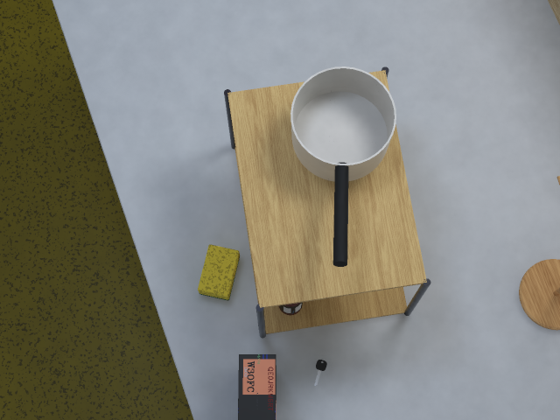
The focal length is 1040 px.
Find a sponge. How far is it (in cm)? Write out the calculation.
Position in the image: (219, 272)
Edge pixels: (212, 297), (225, 248)
Span in pixels = sqrt((225 - 212)^2 + (297 - 248)^2) = 51 px
Actual span ≈ 9.5 cm
Distance = focal length * actual span / span in pixels = 1040 * 9.5 / 51 = 193.7 cm
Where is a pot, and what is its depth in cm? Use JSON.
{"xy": [342, 132], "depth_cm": 175.6}
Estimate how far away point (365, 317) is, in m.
1.940
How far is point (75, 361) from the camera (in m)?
2.668
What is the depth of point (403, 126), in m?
2.054
